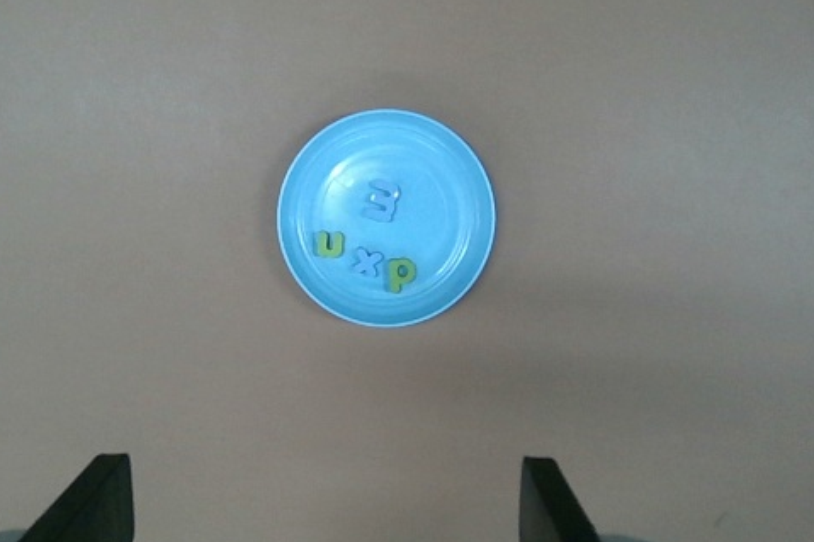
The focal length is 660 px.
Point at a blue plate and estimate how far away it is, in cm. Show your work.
Location: (386, 199)
Edges: (279, 219), (495, 219)
Size in pixels = 495 - 279 = 216 px
Real size ≈ 19.8 cm
Depth = focal length · real size / size in pixels = 660 · 19.8 / 216 = 60.5 cm
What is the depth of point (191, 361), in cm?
63.6
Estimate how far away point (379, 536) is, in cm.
65.8
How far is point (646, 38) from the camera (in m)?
0.62
